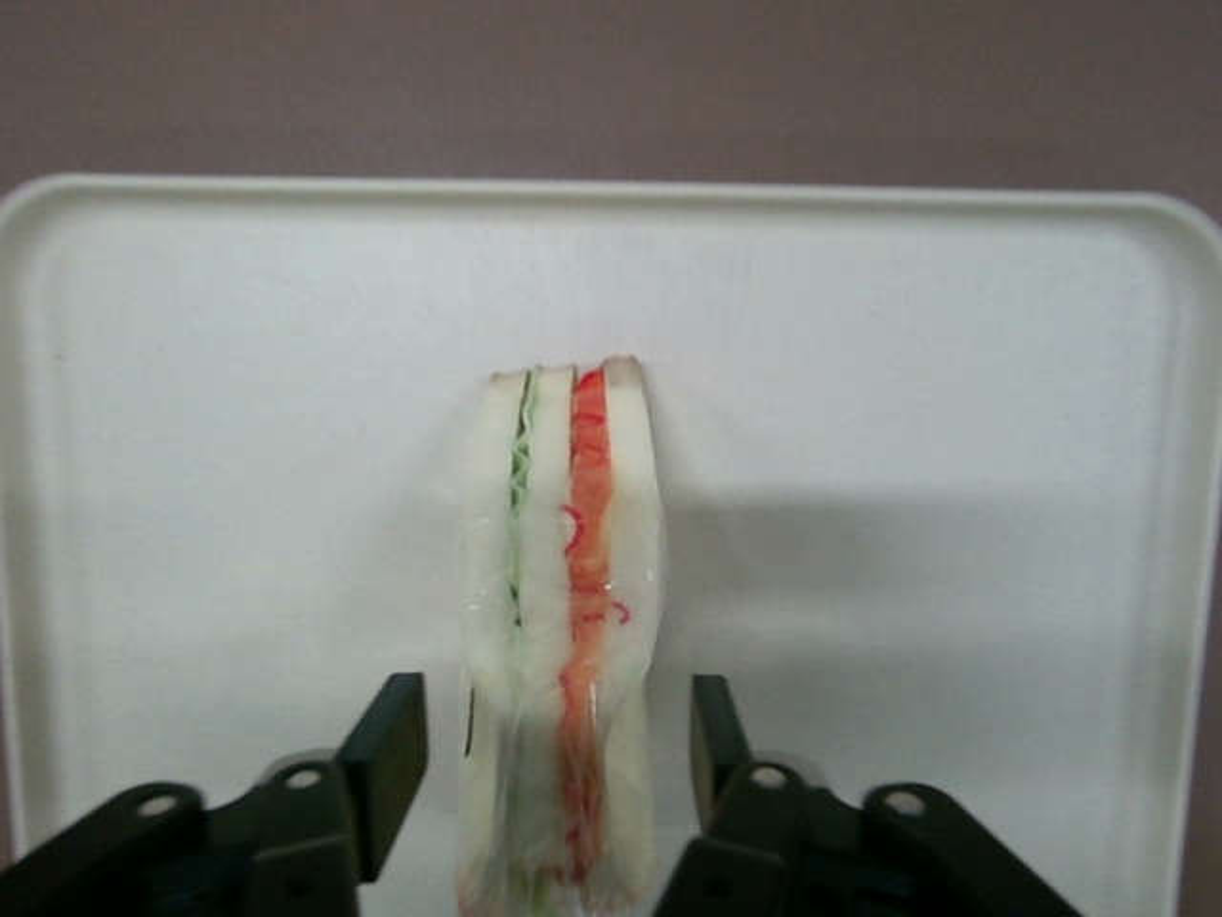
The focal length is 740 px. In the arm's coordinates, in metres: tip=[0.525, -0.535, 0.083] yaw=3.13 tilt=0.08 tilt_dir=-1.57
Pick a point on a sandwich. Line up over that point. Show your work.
Sandwich: at (560, 631)
Where the gripper would land: (564, 685)
Gap right in the image ≈ -0.001 m
Gap up in the image ≈ 0.011 m
Image right, in the arm's axes = (cos(yaw), sin(yaw)) = (cos(3.13), sin(3.13)) = (-1.000, 0.012)
Image up, in the arm's axes = (-sin(yaw), cos(yaw)) = (-0.012, -1.000)
Move = gap right × image right + gap up × image up = -0.001 × (-1.000, 0.012) + 0.011 × (-0.012, -1.000) = (0.001, -0.011) m
Goal = tip + move = (0.525, -0.535) + (0.001, -0.011) = (0.526, -0.546) m
Distance to move = √(0.001² + (-0.011)²) = 0.011 m
Already lined up (within 0.02 m)? 0.011 < 0.02, so yes
